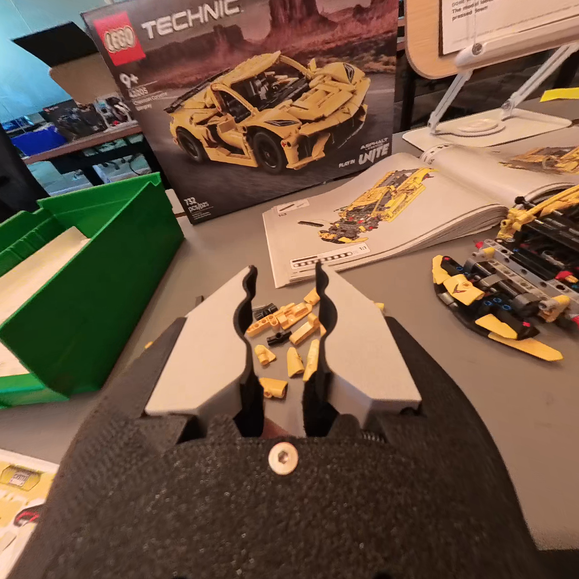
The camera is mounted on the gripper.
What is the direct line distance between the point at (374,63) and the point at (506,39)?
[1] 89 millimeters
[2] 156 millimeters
2
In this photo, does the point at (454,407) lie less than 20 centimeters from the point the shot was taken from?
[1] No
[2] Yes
2
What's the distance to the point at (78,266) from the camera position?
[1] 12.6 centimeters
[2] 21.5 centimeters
2
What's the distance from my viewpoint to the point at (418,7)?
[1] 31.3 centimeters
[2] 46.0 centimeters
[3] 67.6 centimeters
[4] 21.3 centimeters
1
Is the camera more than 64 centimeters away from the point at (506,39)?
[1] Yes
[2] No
2
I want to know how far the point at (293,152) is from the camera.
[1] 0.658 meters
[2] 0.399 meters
2
